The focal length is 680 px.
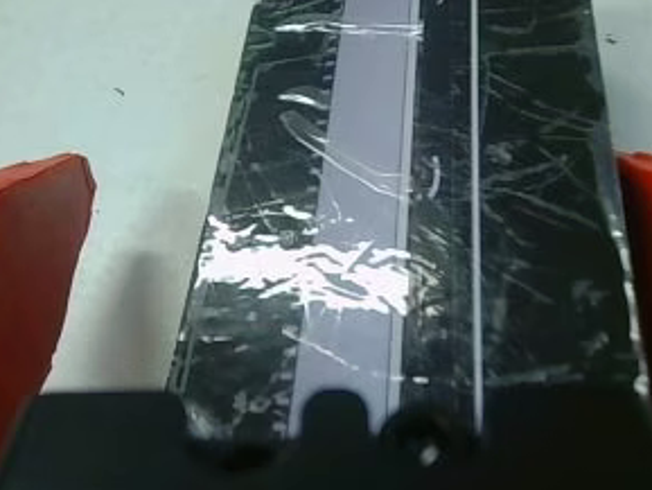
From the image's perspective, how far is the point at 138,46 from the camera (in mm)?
165

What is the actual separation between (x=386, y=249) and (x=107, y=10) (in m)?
0.119

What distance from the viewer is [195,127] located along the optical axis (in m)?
0.151

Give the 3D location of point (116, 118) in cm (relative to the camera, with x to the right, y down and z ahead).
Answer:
(-4.8, -2.9, 15.5)

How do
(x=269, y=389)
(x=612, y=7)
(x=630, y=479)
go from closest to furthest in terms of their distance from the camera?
(x=630, y=479)
(x=269, y=389)
(x=612, y=7)

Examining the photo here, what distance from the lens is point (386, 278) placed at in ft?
0.291

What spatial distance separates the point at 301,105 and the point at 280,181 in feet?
0.051

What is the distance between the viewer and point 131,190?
14.7 cm

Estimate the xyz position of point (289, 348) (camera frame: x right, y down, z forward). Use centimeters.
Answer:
(-0.5, 1.3, 8.5)

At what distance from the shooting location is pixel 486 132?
0.099 metres

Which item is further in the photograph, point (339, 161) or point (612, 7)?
point (612, 7)

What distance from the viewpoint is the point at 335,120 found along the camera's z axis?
0.106 metres

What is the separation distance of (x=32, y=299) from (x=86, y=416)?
50mm

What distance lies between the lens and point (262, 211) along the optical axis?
0.099m

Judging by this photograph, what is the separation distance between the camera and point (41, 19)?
0.569 feet

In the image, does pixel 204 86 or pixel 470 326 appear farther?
pixel 204 86

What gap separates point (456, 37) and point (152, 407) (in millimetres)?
79
